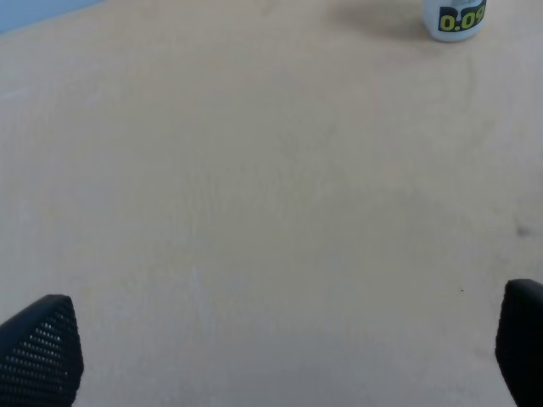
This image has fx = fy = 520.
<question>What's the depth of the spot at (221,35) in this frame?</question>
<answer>I'd say 54.6 centimeters.</answer>
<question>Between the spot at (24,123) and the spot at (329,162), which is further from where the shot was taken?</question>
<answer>The spot at (24,123), I'd say.</answer>
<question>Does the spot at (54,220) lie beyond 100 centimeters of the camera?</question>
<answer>no</answer>
